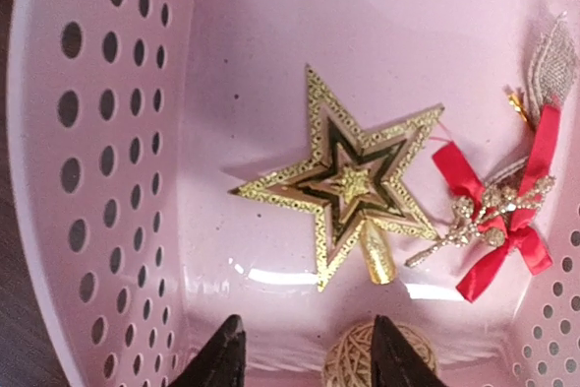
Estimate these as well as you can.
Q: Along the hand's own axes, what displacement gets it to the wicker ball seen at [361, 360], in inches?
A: Measured from the fingertips in the tool frame, the wicker ball seen at [361, 360] lies 0.9 inches right, 1.6 inches down and 0.5 inches forward.
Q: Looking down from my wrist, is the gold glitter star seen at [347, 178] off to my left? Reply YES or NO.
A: NO.
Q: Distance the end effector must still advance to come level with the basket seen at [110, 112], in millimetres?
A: Still 12 millimetres.
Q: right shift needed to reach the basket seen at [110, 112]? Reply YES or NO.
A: NO.
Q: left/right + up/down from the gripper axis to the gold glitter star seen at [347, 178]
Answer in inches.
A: It's 0.6 inches right and 1.0 inches up in the gripper's frame.
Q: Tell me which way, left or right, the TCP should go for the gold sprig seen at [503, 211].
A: Pretty sure it's right.
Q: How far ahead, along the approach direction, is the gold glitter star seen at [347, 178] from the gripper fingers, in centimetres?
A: Around 5.5 centimetres forward.
